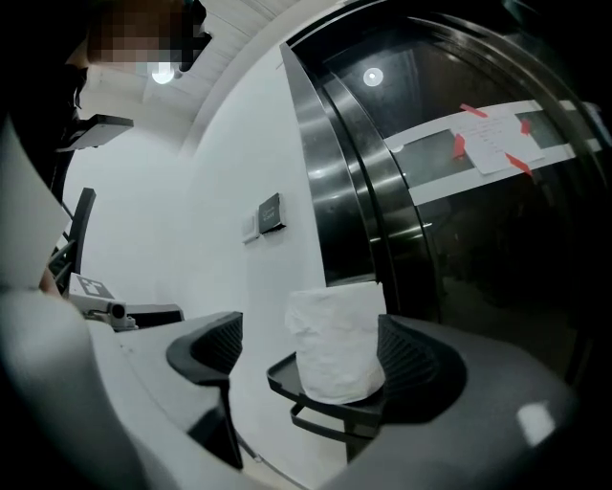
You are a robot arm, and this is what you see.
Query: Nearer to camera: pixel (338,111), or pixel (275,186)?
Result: pixel (275,186)
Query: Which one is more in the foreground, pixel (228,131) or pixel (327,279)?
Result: pixel (327,279)
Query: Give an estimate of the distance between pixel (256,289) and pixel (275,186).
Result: 29.5 centimetres
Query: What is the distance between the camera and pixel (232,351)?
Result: 6.1 centimetres
